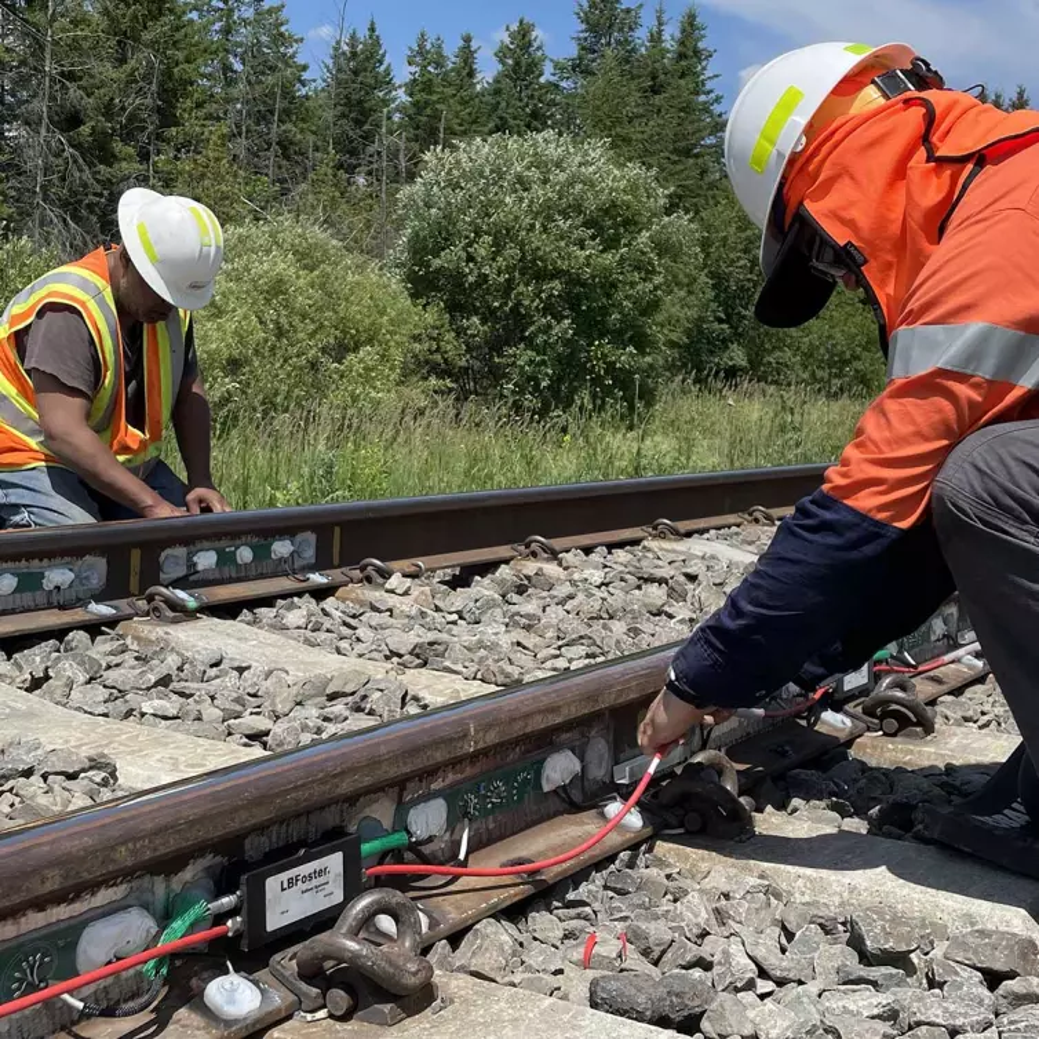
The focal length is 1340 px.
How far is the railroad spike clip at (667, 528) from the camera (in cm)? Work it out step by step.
Endpoints: (646, 530), (683, 533)
Physical size ≈ 20.8 cm
Size in pixels = √((683 - 646)² + (533 - 530)²) = 37 px
Depth = focal length × physical size / size in pixels = 1340 × 20.8 / 37 = 753.3 cm
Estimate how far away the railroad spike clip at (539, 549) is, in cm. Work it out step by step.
Endpoints: (514, 549), (559, 550)
Physical size ≈ 22.3 cm
Size in pixels = √((559 - 514)² + (550 - 549)²) = 45 px
Depth = focal length × physical size / size in pixels = 1340 × 22.3 / 45 = 664.0 cm
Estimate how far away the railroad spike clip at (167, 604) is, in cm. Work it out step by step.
Endpoints: (134, 598), (199, 615)
Physical size ≈ 24.8 cm
Size in pixels = √((199 - 134)² + (615 - 598)²) = 67 px
Depth = focal length × physical size / size in pixels = 1340 × 24.8 / 67 = 496.0 cm
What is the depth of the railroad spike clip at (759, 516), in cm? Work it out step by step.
Endpoints: (742, 513), (776, 518)
Physical size ≈ 21.7 cm
Size in pixels = √((776 - 742)² + (518 - 513)²) = 34 px
Depth = focal length × physical size / size in pixels = 1340 × 21.7 / 34 = 855.2 cm
